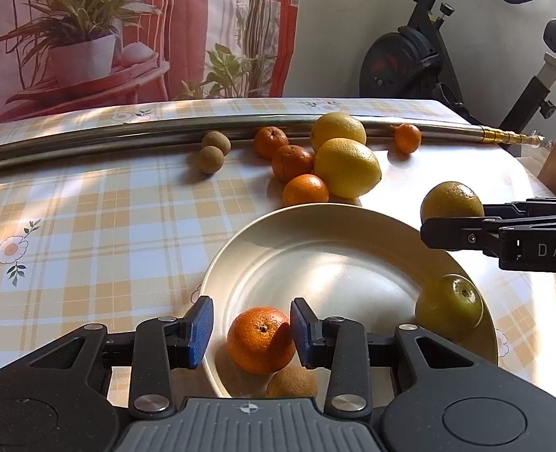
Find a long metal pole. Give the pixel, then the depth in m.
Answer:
[77,143], 0.287 m

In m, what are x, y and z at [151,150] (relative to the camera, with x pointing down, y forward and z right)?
(-0.079, 0.325, -0.131)

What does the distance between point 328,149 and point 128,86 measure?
0.524 meters

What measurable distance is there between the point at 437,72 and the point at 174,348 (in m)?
1.252

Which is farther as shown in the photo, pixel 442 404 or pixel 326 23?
pixel 326 23

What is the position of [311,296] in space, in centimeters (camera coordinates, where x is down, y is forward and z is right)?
(4.6, 21.7, 2.3)

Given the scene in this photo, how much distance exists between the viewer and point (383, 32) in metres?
1.358

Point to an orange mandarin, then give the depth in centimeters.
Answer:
(261, 339), 15.7 centimeters

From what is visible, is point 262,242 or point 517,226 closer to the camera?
point 517,226

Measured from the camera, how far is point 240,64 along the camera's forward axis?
0.848 metres

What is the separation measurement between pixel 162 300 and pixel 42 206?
0.153 meters

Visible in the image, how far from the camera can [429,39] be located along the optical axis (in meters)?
1.004

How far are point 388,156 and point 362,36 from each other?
1277mm

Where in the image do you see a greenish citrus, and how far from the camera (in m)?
(449, 307), 0.179 m

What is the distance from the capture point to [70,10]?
40.4 centimetres

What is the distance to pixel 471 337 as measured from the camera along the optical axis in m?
0.192

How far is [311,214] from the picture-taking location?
24.8 cm

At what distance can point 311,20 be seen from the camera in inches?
49.22

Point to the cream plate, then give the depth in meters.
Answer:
[346,217], 0.254 meters

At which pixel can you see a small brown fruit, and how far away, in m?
(291, 384), 0.151 m

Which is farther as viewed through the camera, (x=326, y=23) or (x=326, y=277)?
(x=326, y=23)

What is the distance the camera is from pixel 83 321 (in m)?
0.178
